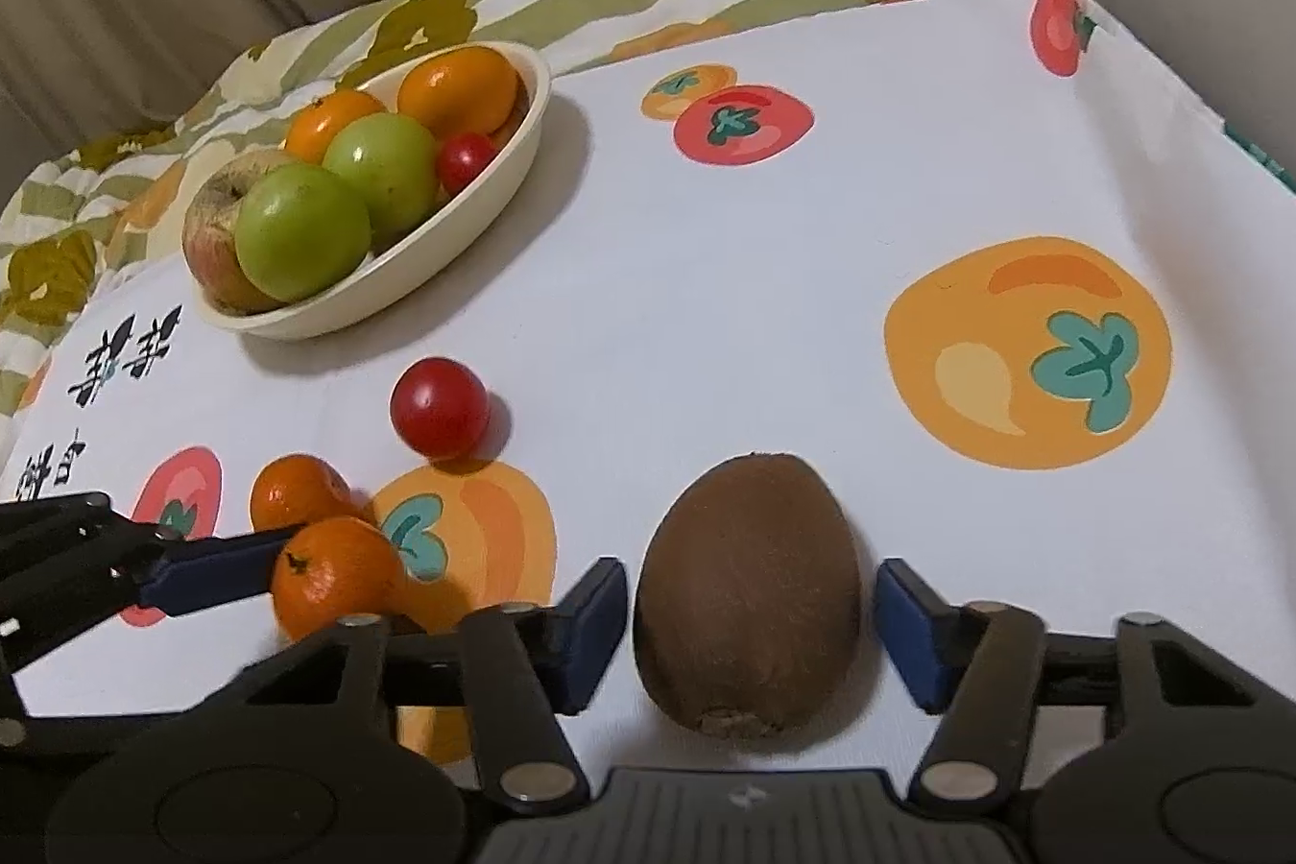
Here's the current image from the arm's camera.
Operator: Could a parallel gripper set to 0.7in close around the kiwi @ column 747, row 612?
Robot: no
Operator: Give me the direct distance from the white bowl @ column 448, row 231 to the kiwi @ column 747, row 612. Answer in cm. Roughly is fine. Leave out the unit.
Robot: 19
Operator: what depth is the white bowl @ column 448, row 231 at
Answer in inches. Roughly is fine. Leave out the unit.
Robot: 9
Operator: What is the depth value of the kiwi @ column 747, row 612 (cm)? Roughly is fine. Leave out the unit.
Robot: 13
